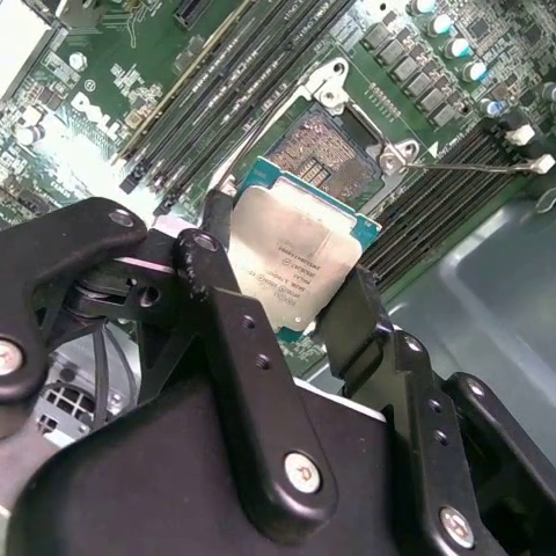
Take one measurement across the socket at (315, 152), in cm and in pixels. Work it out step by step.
True size ≈ 5.6 cm
Endpoints: (289, 128), (363, 198)
Size in the image = √((363 − 289)² + (198 − 128)²) = 102 px
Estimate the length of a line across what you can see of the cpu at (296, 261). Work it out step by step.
True size ≈ 4.1 cm
Endpoints: (231, 222), (339, 287)
Size in the image = √((339 − 231)² + (287 − 222)²) = 126 px
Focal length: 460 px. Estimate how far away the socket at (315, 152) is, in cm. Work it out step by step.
Depth = focal length × true size ÷ size in the image = 460 × 5.6 ÷ 102 = 25.3 cm
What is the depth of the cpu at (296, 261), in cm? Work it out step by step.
Depth = focal length × true size ÷ size in the image = 460 × 4.1 ÷ 126 = 15.0 cm
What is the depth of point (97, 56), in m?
0.218
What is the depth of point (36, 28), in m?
0.205
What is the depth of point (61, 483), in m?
0.053
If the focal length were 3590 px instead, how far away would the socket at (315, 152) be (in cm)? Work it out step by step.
Depth = focal length × true size ÷ size in the image = 3590 × 5.6 ÷ 102 = 197.1 cm
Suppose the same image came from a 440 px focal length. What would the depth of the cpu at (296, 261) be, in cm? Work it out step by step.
Depth = focal length × true size ÷ size in the image = 440 × 4.1 ÷ 126 = 14.3 cm
